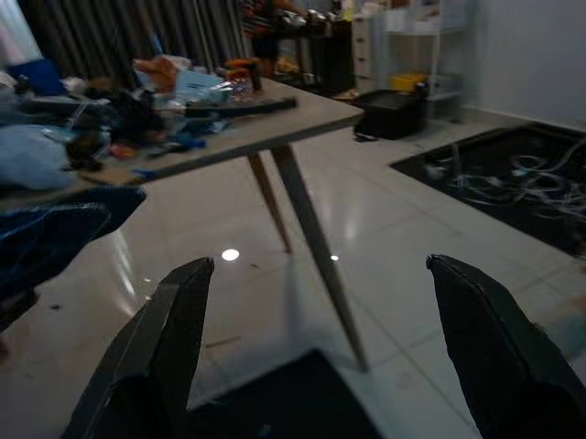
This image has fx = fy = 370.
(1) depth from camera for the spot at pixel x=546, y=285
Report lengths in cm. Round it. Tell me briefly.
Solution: It's about 115 centimeters away.
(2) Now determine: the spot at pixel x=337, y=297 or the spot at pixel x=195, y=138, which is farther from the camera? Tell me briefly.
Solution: The spot at pixel x=337, y=297 sits farther back.
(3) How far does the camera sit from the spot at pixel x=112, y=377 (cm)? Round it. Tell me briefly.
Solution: About 7 centimeters.
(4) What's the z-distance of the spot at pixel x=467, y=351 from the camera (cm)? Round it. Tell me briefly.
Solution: Its depth is about 9 centimeters.
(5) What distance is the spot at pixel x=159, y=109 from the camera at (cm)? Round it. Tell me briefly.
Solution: About 74 centimeters.
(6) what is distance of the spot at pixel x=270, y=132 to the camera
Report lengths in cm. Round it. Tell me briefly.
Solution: The camera is 71 centimeters from the spot at pixel x=270, y=132.
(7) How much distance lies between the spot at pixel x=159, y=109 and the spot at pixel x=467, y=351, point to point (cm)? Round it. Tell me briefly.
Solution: They're about 76 centimeters apart.
